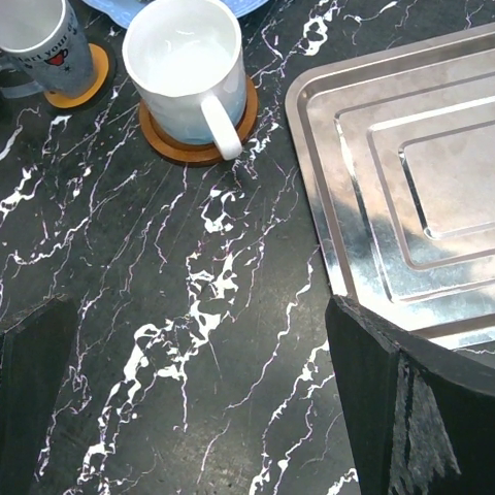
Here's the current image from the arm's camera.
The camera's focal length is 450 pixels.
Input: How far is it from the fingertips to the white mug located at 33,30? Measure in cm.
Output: 32.7
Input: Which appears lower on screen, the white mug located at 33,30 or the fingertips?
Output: the fingertips
